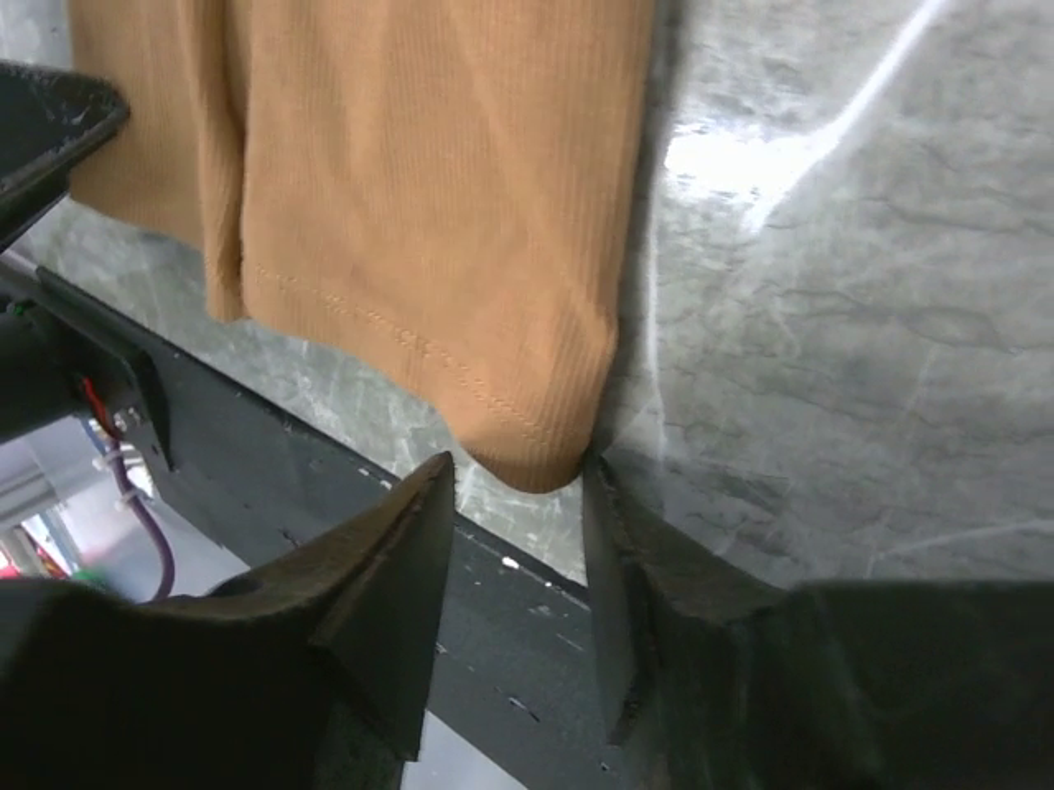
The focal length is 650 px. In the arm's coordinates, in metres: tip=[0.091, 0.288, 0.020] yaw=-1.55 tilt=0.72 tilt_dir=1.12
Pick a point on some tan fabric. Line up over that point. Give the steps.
Tan fabric: pixel (397, 176)
Where the gripper would land: (517, 472)
Gap right in the image ≈ -0.029 m
Gap up in the image ≈ 0.063 m
Image right, in the arm's axes = (cos(yaw), sin(yaw)) = (cos(-1.55), sin(-1.55)) = (0.021, -1.000)
Image up, in the arm's axes = (-sin(yaw), cos(yaw)) = (1.000, 0.021)
Move = gap right × image right + gap up × image up = -0.029 × (0.021, -1.000) + 0.063 × (1.000, 0.021) = (0.062, 0.030) m
Goal = tip + move = (0.091, 0.288) + (0.062, 0.030) = (0.153, 0.318) m
Length of the move = √(0.062² + 0.030²) = 0.069 m
Lined up already (within 0.02 m)? 0.069 ≥ 0.02, so no
